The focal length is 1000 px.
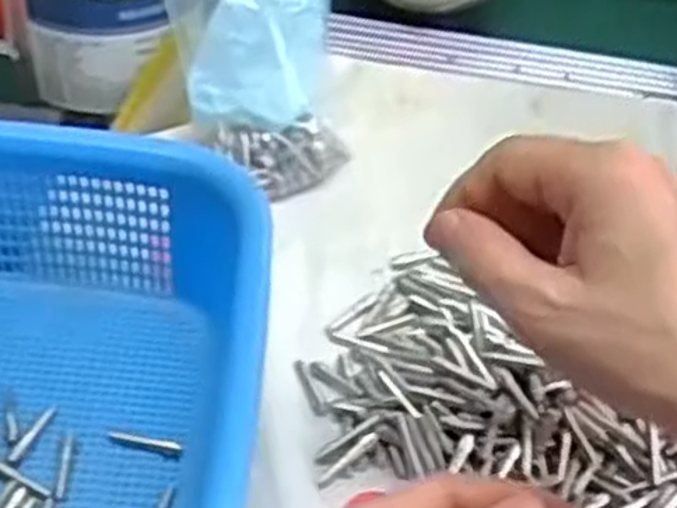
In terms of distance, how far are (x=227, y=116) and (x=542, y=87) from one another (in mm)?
182

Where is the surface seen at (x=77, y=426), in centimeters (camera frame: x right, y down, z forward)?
(-10.1, 6.7, 38.0)

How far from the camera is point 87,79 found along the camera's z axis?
48.5 centimetres

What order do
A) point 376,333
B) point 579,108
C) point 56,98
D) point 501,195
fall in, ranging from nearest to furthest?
point 501,195 < point 376,333 < point 56,98 < point 579,108

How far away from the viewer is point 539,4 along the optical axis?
721mm

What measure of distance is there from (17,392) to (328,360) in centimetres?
12.7

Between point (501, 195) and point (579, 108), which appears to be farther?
point (579, 108)

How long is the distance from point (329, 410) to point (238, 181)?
98 millimetres

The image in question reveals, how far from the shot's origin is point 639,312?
26.1 centimetres

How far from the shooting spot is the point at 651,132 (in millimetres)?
552

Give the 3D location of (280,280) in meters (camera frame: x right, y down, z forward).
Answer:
(-0.026, 0.013, 0.452)

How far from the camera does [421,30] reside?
2.066 feet

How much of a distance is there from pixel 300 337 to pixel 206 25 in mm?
147

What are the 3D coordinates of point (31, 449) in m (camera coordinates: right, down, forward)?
(-0.117, 0.074, 0.371)

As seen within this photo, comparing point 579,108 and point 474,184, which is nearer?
point 474,184

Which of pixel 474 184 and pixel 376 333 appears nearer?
pixel 474 184

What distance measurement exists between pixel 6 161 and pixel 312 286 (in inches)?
5.45

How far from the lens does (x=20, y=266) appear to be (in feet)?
1.43

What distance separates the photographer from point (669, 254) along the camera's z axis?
10.47 inches

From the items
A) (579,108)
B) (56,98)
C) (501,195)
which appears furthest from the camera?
(579,108)

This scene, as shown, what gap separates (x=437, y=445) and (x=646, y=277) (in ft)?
0.47

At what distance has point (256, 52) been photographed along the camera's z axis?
48.0 centimetres

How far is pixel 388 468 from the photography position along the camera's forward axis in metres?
0.38
